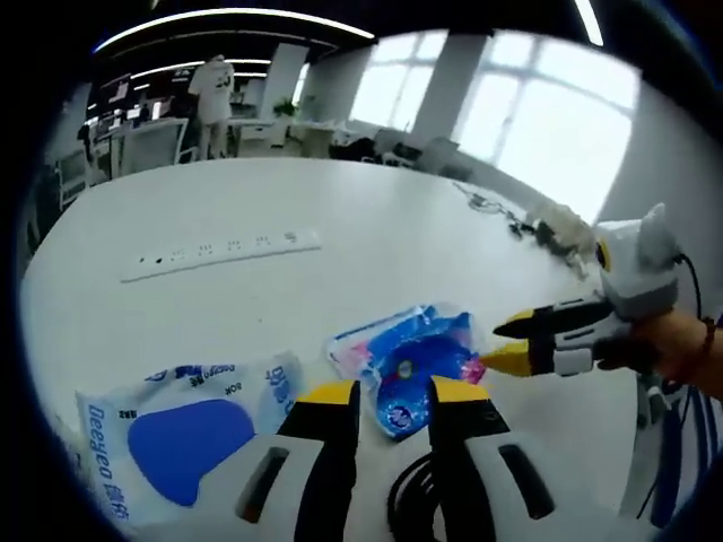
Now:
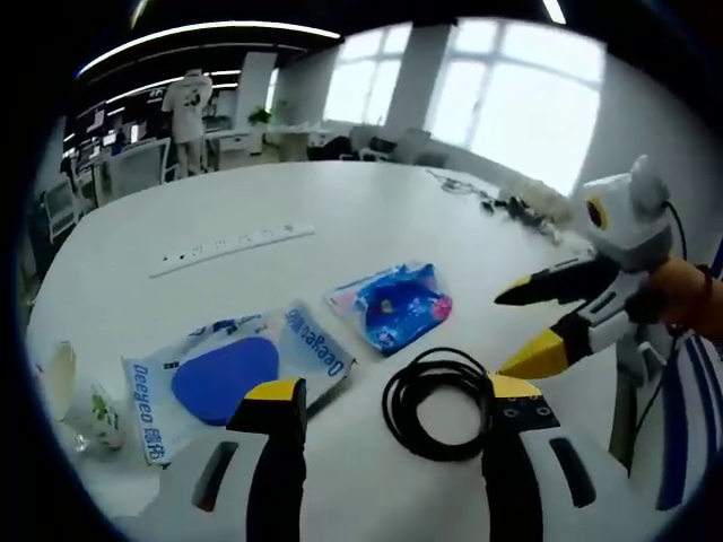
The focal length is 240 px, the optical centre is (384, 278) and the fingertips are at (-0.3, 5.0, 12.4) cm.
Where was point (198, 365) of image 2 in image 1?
[156, 422]
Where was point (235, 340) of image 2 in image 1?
[200, 400]
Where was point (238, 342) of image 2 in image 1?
[204, 403]
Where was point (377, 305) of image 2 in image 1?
[394, 370]
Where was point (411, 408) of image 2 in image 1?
[425, 515]
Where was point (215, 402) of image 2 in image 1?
[176, 474]
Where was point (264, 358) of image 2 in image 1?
[235, 429]
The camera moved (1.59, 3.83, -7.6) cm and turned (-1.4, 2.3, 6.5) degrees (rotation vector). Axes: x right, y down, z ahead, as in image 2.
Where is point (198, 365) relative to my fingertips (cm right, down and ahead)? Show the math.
Same point in image 1: (156, 422)
Lens distortion: too large to triangulate
Estimated depth ~ 15.4 cm
Right of the camera ~ -16.5 cm
Down from the camera ~ 7.7 cm
From the fingertips = (right, down, depth) - fingertips = (-16.5, 7.7, 15.4) - (-0.3, 5.0, 12.4) = (-16.2, 2.7, 3.0) cm
Would the fingertips close on that exact spot? no
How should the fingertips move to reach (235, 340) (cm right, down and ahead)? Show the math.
Same point in image 1: (200, 400)
Lens distortion: too large to triangulate
Estimated depth ~ 19.3 cm
Right of the camera ~ -14.3 cm
Down from the camera ~ 6.0 cm
From the fingertips = (right, down, depth) - fingertips = (-14.3, 6.0, 19.3) - (-0.3, 5.0, 12.4) = (-14.0, 1.0, 6.9) cm
Would the fingertips close on that exact spot? no
